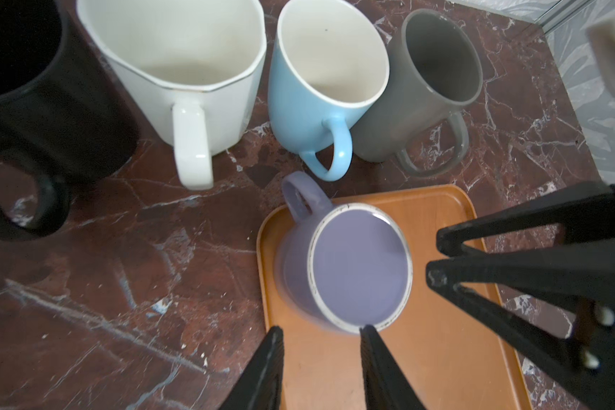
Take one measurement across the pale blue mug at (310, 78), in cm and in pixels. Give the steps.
True size ≈ 7.1 cm
Edges: (271, 61), (369, 106)
Size in the image = √((369 − 271)² + (106 − 61)²) = 108 px
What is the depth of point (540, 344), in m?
0.10
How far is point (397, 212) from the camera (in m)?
0.28
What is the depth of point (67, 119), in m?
0.13
